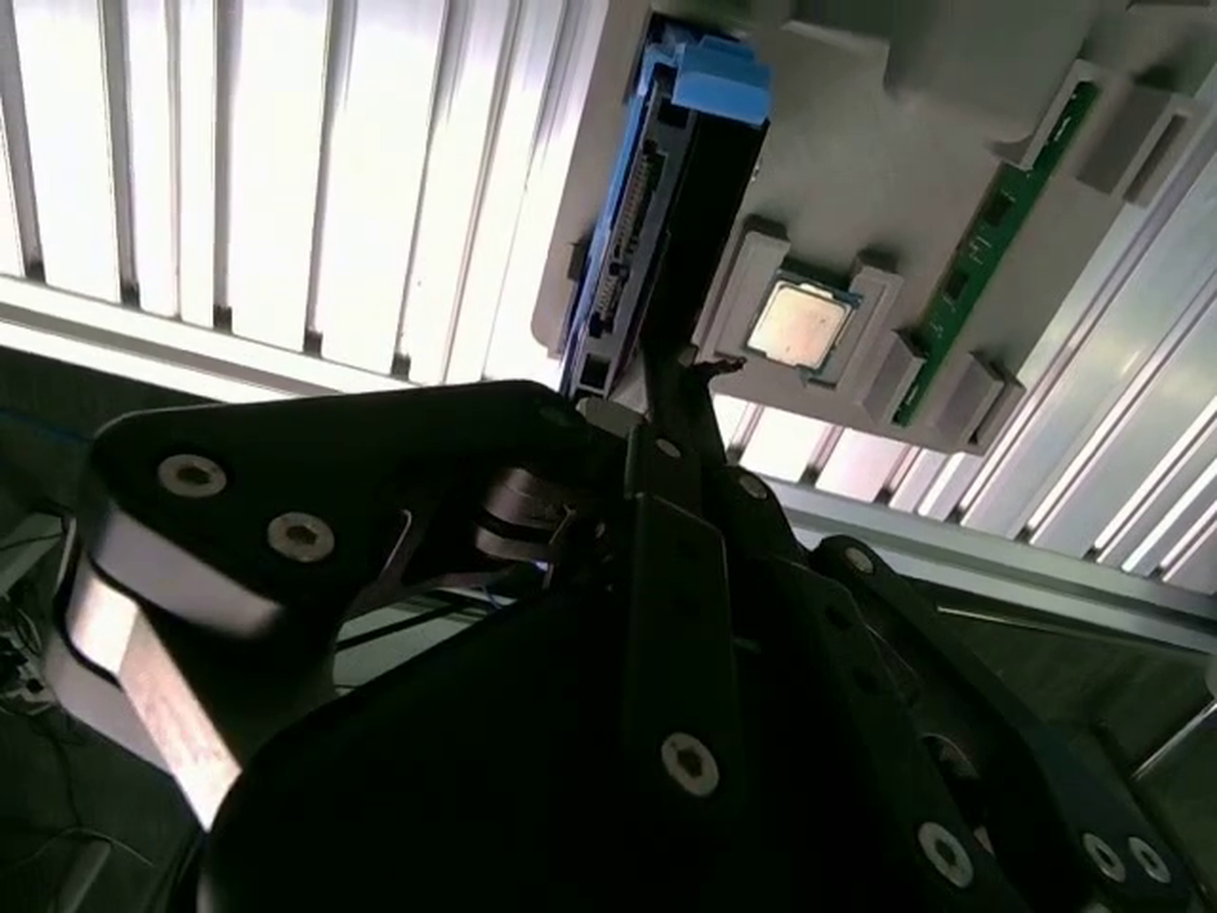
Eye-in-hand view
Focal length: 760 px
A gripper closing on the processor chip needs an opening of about 0.033 m.
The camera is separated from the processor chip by 0.299 m.
